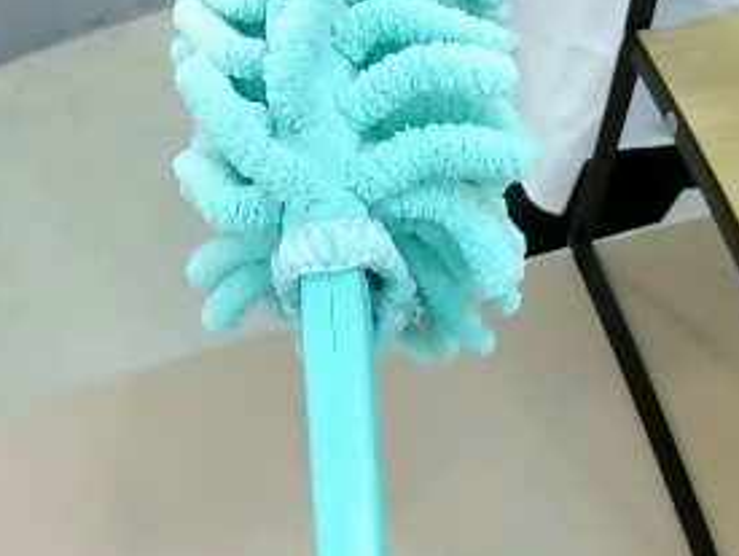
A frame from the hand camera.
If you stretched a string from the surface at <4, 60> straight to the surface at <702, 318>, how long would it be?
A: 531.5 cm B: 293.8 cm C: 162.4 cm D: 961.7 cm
C
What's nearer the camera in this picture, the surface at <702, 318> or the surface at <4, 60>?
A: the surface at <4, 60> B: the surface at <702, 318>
B
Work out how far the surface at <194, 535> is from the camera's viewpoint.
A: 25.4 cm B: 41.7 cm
B
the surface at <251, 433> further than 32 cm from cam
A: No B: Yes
B
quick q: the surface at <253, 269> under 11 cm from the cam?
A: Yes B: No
B
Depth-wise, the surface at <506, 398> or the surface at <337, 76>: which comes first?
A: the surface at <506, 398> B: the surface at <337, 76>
B
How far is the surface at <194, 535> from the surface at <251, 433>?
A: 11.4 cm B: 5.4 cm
B
